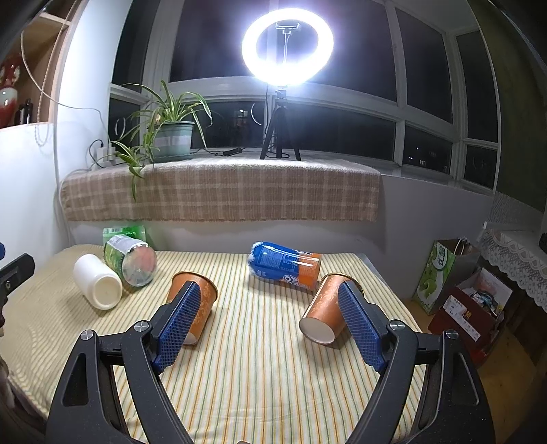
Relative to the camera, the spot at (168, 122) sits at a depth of 48.3 cm.
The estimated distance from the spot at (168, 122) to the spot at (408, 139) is 146.5 cm.
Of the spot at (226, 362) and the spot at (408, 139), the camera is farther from the spot at (408, 139).
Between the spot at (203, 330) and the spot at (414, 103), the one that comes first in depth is the spot at (203, 330).
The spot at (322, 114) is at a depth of 112.0 cm.
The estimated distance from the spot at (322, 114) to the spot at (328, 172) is 88.8 cm.
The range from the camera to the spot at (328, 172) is 45.5 cm.
